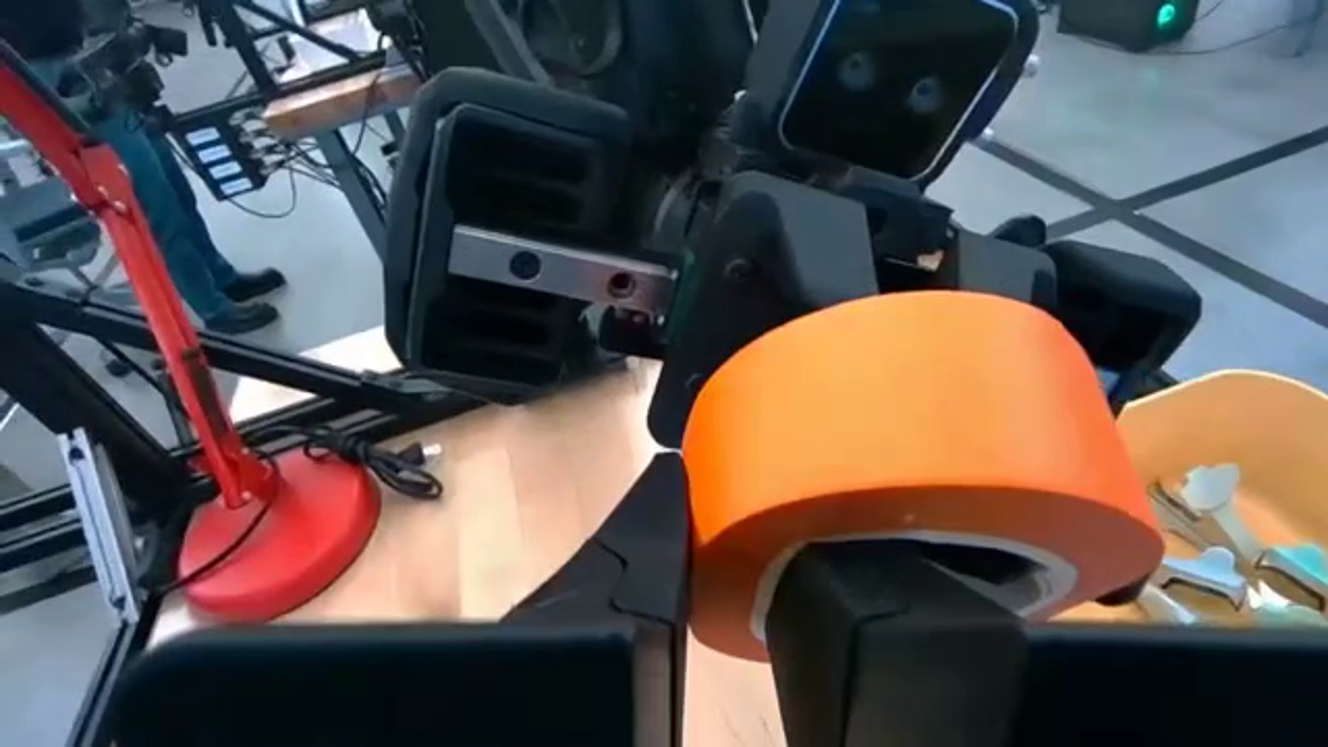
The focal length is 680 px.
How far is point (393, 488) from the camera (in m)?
0.54
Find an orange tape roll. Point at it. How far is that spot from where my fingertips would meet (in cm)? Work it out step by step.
Where the fingertips would meet: at (726, 484), depth: about 10.9 cm
Orange tape roll: at (901, 422), depth: about 7.3 cm
Ahead = object depth - fingertip depth = 7.3 - 10.9 = -3.6 cm
Right of the fingertips: about 1.6 cm
Down from the fingertips: about -1.3 cm
Total distance = sqrt(ahead^2 + right^2 + down^2) = sqrt((-3.6)^2 + 1.6^2 + (-1.3)^2) = 4.1 cm
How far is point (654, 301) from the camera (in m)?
0.14
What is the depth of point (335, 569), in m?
0.49
